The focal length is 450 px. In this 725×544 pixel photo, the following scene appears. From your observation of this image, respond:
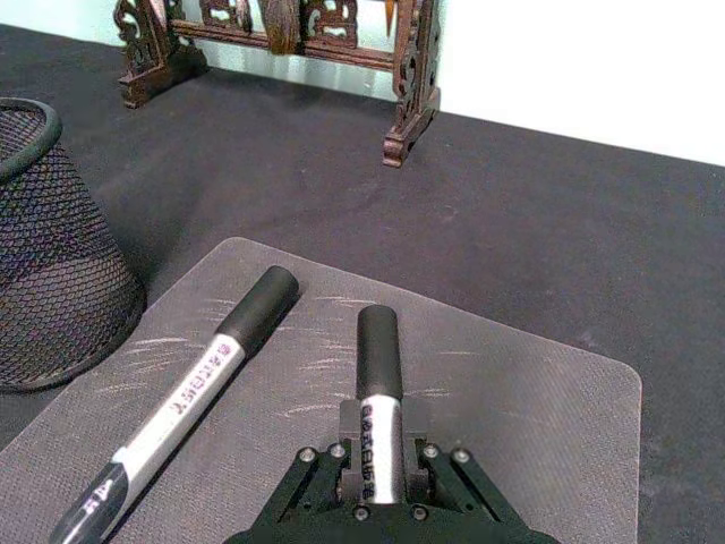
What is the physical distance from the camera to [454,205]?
28.9 centimetres

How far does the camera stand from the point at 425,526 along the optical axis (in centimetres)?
10.1

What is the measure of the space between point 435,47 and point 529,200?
5.40 inches

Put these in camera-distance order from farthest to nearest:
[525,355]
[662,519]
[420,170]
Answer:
[420,170] > [525,355] > [662,519]

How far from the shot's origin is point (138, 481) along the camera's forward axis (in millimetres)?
158

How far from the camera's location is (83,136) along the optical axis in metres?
0.362

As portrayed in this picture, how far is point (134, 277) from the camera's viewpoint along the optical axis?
0.234 metres

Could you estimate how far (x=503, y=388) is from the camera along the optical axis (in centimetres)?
19.5

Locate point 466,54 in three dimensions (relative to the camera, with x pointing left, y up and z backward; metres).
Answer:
(-0.084, 0.171, -0.349)

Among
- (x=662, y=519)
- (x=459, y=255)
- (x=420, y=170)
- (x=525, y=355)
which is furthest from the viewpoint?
(x=420, y=170)

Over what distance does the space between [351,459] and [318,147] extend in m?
0.258

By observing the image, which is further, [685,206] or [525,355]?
[685,206]

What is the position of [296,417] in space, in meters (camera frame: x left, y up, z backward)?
(0.027, -0.061, -0.186)

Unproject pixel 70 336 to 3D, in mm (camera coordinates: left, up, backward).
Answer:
(124, -27, -190)

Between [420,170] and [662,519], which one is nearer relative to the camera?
[662,519]

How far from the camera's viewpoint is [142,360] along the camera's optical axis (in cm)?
20.6

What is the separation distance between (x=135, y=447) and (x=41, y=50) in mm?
549

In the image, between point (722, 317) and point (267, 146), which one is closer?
point (722, 317)

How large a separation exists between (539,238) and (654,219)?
0.079 m

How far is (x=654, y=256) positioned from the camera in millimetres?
252

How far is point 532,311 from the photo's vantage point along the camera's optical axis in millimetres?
225

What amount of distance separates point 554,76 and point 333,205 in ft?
0.645

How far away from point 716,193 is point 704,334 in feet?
0.447
